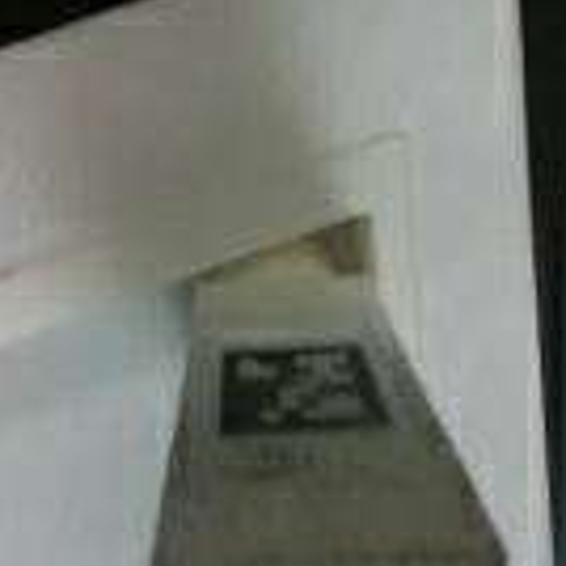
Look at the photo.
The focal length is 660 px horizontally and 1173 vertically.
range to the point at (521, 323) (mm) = 120
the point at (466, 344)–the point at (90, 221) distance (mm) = 67
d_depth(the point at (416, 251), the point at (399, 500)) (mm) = 53
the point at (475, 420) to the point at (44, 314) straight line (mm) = 78
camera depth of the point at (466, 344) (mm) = 120
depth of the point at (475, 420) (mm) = 122
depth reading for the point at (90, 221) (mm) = 115
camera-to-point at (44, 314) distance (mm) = 117
